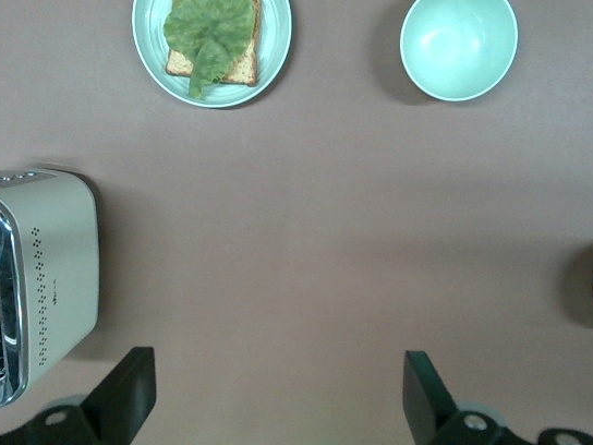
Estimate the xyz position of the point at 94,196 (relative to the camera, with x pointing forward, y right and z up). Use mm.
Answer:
(602, -286, 37)

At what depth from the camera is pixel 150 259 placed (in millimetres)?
620

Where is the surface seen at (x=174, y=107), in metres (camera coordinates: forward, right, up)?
(0.568, -0.163, 0.155)

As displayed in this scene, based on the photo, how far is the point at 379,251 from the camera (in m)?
0.60

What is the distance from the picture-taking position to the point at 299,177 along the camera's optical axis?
0.58 meters

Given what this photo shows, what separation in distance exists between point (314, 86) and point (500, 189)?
0.29 meters

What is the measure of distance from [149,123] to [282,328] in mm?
348

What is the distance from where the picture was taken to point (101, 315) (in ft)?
2.12

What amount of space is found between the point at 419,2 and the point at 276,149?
0.815 ft

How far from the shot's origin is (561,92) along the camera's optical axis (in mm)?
535

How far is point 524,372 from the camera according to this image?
0.63 m

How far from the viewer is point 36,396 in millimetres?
685

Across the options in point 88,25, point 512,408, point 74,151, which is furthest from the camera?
point 512,408

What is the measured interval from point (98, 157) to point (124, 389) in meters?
0.53

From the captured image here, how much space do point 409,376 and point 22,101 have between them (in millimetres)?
638

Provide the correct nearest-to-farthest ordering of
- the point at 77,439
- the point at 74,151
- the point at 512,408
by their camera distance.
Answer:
the point at 77,439 < the point at 74,151 < the point at 512,408

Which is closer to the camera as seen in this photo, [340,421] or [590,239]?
[590,239]

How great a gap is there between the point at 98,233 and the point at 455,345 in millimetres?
547

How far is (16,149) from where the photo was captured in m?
0.59

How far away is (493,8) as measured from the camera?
0.48m

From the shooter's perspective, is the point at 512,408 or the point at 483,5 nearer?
the point at 483,5

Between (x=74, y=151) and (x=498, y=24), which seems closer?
(x=498, y=24)

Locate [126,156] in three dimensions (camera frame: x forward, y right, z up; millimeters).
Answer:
(587, -235, 92)
